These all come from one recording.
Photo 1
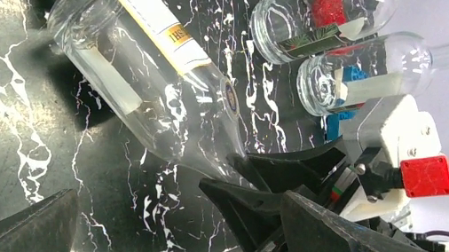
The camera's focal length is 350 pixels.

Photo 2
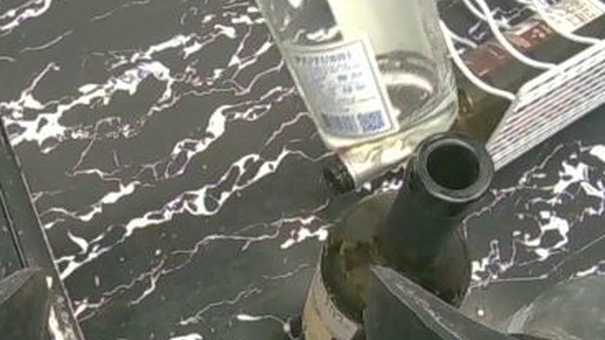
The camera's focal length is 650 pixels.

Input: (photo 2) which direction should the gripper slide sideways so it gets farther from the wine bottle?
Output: left
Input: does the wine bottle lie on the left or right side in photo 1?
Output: left
